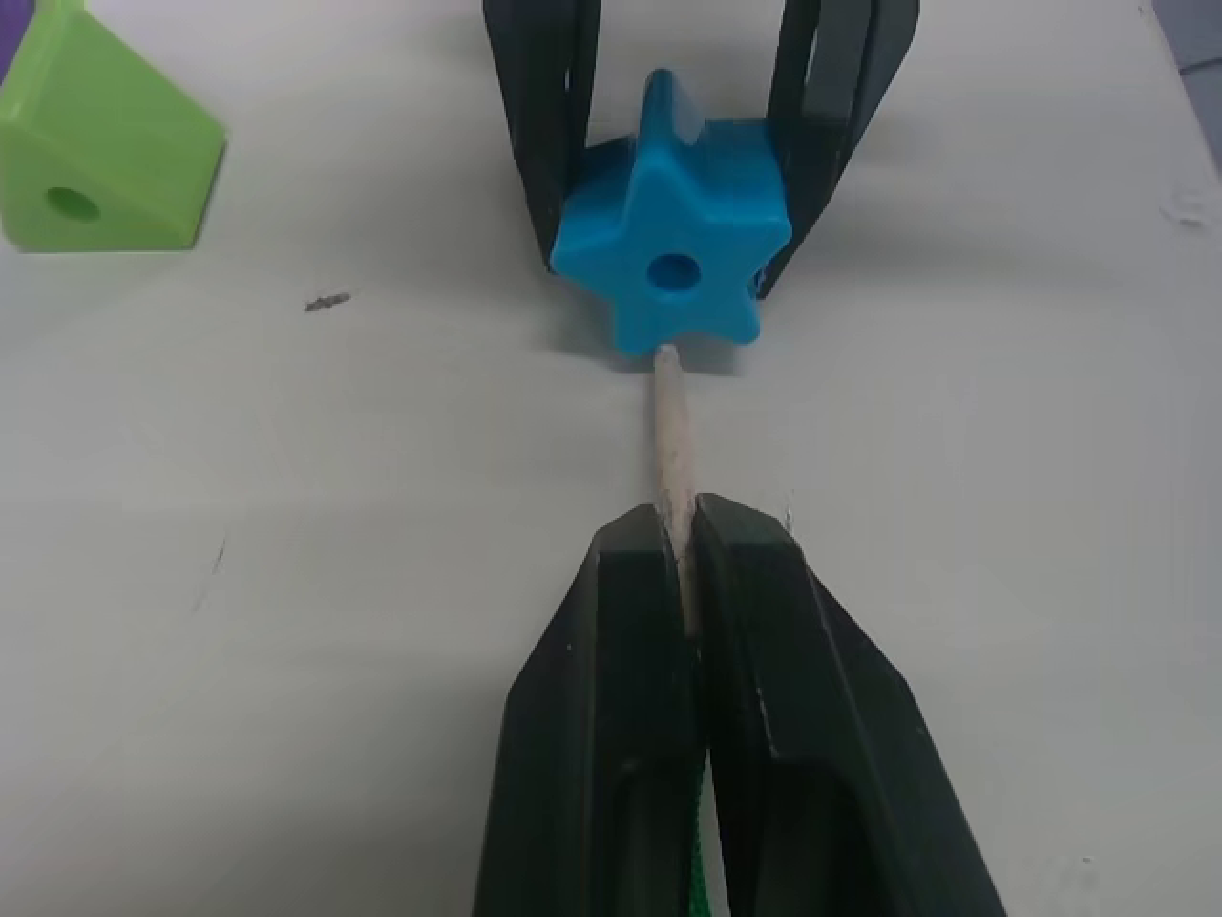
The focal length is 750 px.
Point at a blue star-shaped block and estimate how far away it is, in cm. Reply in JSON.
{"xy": [671, 241], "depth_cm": 9.6}
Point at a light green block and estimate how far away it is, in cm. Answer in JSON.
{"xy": [96, 142], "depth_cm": 11.5}
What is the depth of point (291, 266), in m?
0.126
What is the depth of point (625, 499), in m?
0.105
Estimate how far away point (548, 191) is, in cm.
10.9
